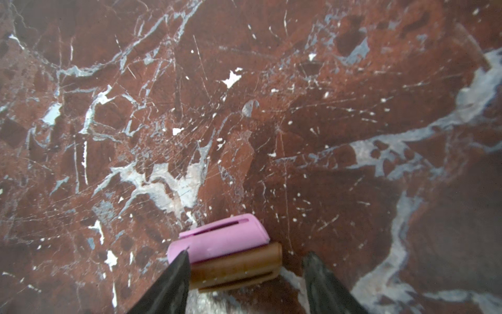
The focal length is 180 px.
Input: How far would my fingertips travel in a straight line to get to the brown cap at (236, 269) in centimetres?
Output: 0.7
